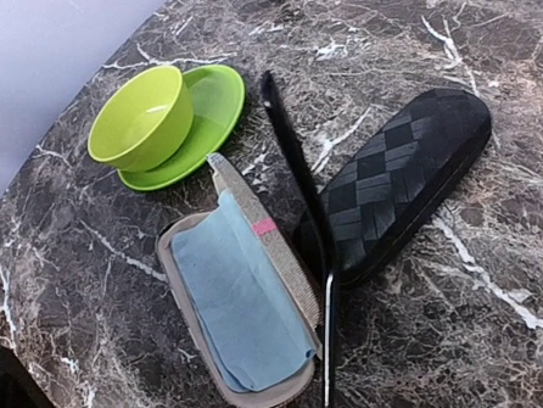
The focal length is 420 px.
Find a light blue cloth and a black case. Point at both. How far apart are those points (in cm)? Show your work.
Light blue cloth: at (257, 331), depth ≈ 25.4 cm
Black case: at (398, 178), depth ≈ 23.6 cm
Gap across the image ≈ 12.5 cm
Depth gap = 25.4 - 23.6 = 1.8 cm
Distance = sqrt(gap across the image^2 + depth gap^2) = sqrt(12.5^2 + 1.8^2) = 12.6 cm
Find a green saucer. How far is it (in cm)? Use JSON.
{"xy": [217, 88], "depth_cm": 37.7}
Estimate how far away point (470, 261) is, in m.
0.24
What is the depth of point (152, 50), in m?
0.50
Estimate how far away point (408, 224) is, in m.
0.24
